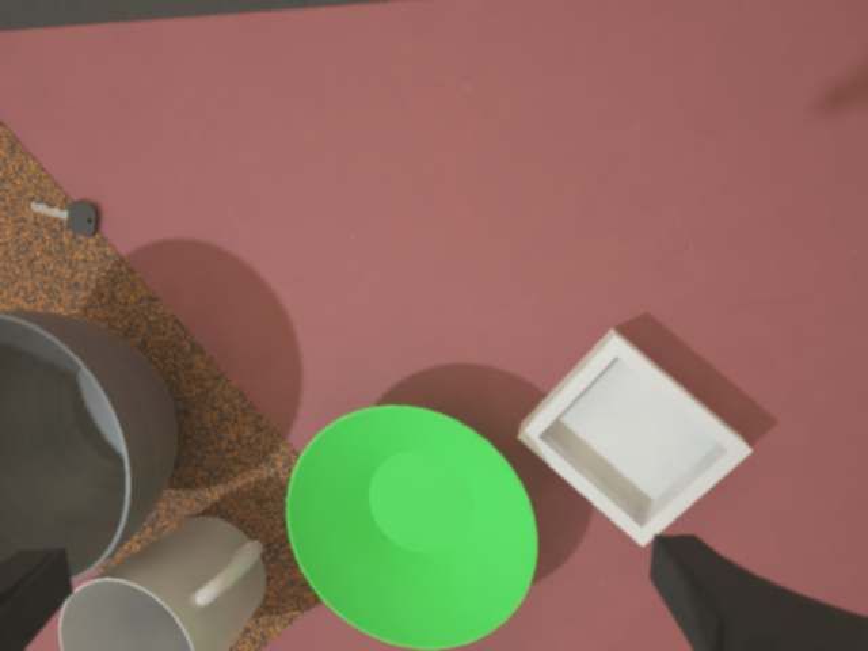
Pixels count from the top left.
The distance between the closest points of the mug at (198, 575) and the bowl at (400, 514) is 2.6 cm.
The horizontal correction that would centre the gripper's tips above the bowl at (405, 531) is 12.7 cm.
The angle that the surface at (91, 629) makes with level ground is 86°.
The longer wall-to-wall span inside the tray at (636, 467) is 7.7 cm.
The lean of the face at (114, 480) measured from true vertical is 45°.
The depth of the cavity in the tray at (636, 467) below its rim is 1.6 cm.
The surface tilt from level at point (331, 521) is 41°.
